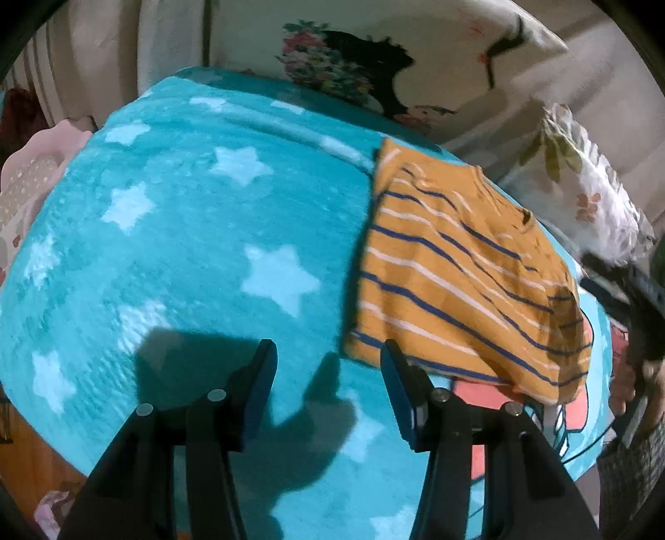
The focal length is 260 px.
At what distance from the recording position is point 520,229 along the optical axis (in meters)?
0.300

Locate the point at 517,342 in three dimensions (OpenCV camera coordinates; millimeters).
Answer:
(162, 56, 173)

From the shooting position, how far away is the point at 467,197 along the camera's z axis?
242 millimetres

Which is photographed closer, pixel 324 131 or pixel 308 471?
pixel 308 471

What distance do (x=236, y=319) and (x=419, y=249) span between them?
0.138 metres

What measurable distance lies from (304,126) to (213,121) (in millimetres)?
97

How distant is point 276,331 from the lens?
168mm

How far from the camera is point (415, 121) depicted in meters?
0.288

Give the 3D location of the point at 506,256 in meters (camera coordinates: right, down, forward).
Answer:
(0.178, -0.021, 0.214)

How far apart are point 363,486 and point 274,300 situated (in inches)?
6.07

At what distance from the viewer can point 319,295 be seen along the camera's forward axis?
18.6cm

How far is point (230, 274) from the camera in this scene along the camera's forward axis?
173 mm

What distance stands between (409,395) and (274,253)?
142 mm

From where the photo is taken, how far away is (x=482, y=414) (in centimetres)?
6.5

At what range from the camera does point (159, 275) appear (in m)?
0.156

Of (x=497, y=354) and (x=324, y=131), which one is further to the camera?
(x=324, y=131)

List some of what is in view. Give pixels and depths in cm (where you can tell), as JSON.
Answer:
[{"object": "flowered pillow", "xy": [582, 187]}, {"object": "turquoise star-print blanket", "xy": [187, 249], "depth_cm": 16.9}, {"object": "small orange shirt", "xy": [457, 266], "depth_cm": 18.8}]

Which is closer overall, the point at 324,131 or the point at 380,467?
the point at 380,467
